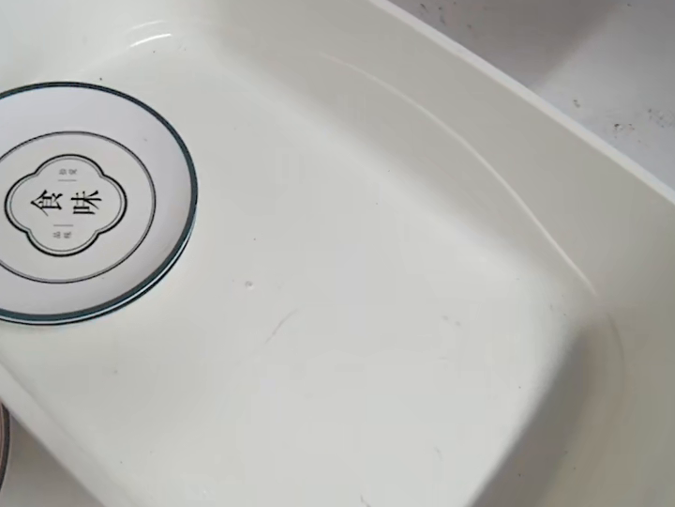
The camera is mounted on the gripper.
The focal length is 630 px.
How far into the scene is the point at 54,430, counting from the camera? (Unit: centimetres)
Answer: 24 centimetres
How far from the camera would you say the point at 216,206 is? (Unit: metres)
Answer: 0.44 metres
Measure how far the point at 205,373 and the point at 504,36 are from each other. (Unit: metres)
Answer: 0.39 metres
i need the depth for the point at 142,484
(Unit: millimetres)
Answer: 323 millimetres
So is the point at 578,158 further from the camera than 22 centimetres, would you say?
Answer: yes
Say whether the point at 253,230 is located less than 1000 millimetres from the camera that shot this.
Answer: yes
